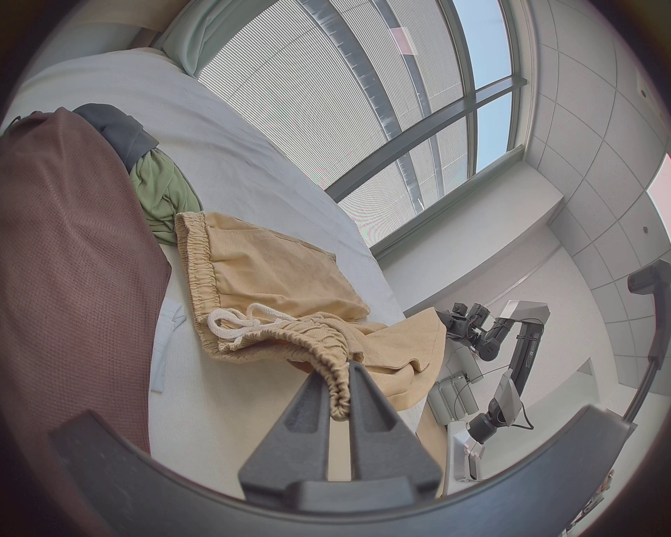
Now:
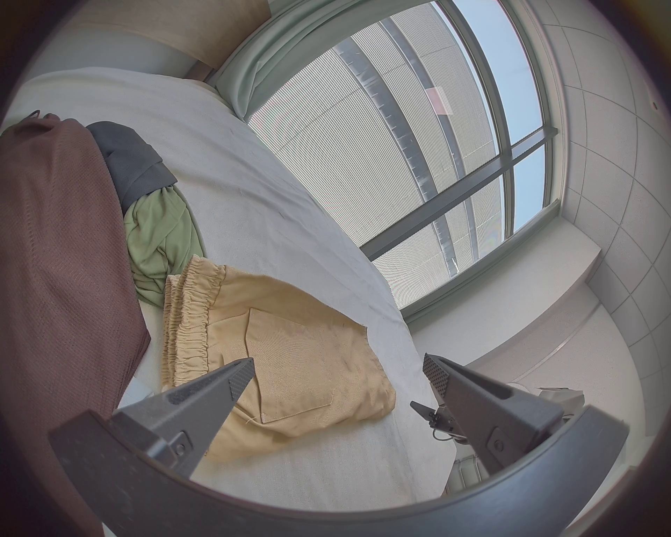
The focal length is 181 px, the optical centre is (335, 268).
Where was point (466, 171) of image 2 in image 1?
[431, 111]
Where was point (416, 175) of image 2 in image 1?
[380, 115]
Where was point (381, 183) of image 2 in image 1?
[343, 123]
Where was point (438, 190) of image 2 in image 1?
[402, 128]
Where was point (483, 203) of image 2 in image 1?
[450, 146]
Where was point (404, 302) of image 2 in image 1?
[373, 241]
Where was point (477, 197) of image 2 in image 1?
[444, 140]
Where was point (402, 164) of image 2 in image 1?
[364, 104]
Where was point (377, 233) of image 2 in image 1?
[342, 174]
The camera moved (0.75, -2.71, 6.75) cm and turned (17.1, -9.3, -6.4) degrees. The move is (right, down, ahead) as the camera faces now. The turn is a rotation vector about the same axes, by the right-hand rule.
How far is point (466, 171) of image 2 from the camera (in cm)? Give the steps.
Same point in image 1: (431, 111)
Lens distortion: too large to triangulate
Depth by eye ≈ 122.9 cm
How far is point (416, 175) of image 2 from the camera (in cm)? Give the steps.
Same point in image 1: (380, 115)
Lens distortion: too large to triangulate
Depth by eye ≈ 121.4 cm
